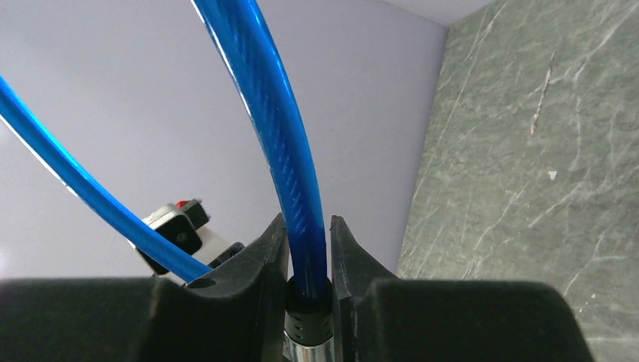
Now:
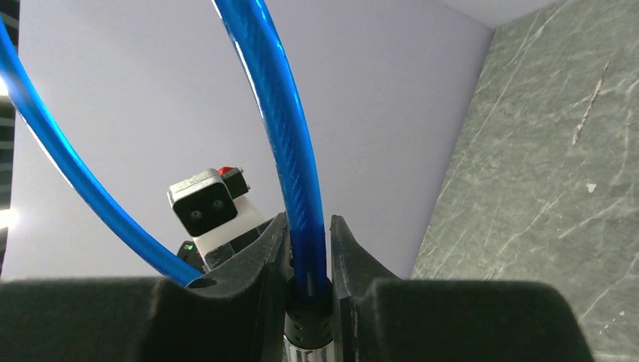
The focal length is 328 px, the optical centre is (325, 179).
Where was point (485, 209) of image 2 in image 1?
[458, 204]
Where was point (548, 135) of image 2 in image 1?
[508, 126]
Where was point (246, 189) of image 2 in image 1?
[207, 219]
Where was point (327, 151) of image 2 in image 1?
hidden
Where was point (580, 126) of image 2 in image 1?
[536, 115]
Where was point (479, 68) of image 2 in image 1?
[439, 66]
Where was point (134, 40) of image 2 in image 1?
[84, 69]
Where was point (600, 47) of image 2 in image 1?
[545, 38]
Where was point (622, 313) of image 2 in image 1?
[593, 295]
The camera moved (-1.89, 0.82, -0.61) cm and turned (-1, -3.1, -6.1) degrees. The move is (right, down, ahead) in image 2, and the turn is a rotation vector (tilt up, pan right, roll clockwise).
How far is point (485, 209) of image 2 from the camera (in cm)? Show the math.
Match in image 1: (458, 204)
Lens distortion: small
With the camera's turn undone = (458, 204) rotated by (1, 3.1, 6.1) degrees = (476, 214)
Parallax in x = 476 - 485 = -9 px, too small to triangulate
Estimated depth ≈ 54.1 cm
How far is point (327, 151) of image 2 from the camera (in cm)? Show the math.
Match in image 1: hidden, so can't triangulate
Estimated depth ≈ 68.0 cm
